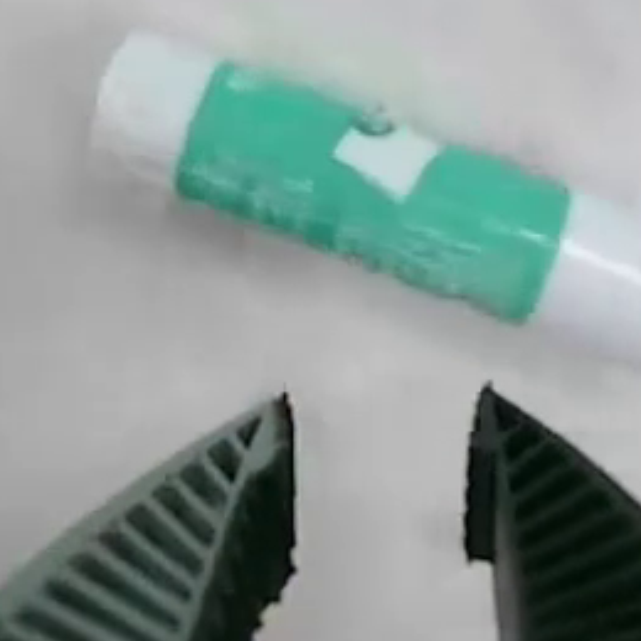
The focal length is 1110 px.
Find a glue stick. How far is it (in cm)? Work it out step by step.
Position in the image: (464, 223)
Opposite edges: (379, 270), (430, 137)
Size in the image = sqrt((430 - 379)**2 + (270 - 137)**2) = 142 px
True size ~ 1.9 cm
Distance from the camera = focal length * true size / size in the image = 1110 * 1.9 / 142 = 14.9 cm
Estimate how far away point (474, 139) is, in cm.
15.5
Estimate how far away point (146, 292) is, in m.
0.168
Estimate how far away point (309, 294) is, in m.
0.164
